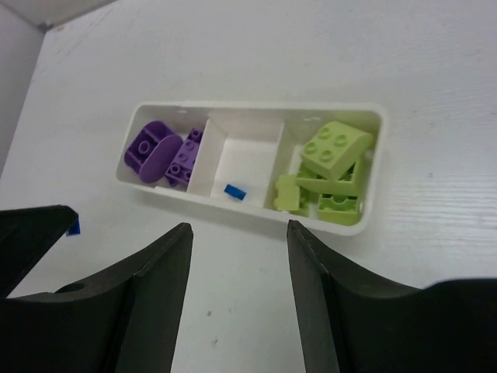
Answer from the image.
For the fingers to line up with the white tray at pixel (x=252, y=143), the hand should shift 0.4 inches to the right.
Between the yellow-green lego at pixel (x=338, y=144) and the tiny dark blue lego at pixel (x=237, y=193), the end effector is closest to the yellow-green lego.
The white tray at pixel (x=252, y=143) has a depth from the camera of 13.1 inches.
